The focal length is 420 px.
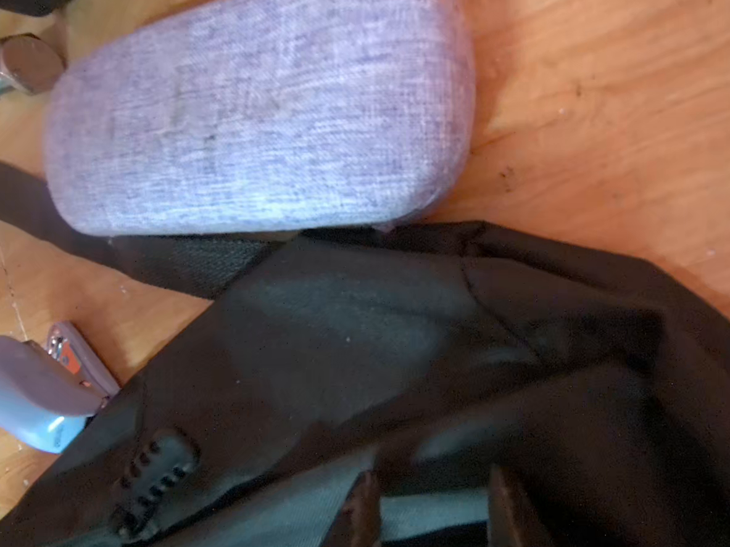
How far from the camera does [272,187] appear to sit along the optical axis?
0.107 m

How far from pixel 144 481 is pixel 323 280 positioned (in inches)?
3.55

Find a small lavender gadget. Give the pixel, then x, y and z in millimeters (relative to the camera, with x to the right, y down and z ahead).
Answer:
(18, 389), at (-138, 44, 201)

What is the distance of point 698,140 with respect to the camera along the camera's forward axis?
81 millimetres

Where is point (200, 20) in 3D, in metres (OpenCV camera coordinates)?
(-0.043, -0.065, 0.120)

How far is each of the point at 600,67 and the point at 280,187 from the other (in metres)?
0.083

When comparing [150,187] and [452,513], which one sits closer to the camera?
[452,513]

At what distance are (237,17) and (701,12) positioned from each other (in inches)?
4.40

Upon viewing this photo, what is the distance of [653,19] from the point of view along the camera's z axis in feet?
0.274

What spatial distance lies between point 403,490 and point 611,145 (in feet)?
0.310

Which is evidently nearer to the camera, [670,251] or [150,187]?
[670,251]

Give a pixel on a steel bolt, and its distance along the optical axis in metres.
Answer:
(18,68), 0.203 metres

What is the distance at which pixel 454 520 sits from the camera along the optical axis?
0.335 feet

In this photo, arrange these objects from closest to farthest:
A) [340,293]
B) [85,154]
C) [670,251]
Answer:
[670,251] → [340,293] → [85,154]

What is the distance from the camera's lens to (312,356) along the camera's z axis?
130 mm

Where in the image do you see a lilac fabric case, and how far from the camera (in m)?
(262, 105), 0.105 m

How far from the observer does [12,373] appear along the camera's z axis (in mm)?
202

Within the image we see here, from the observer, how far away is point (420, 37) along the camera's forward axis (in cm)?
8.8

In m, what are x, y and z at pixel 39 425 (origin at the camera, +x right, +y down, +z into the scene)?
(-0.130, 0.058, 0.200)

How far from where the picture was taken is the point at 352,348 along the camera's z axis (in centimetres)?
12.1
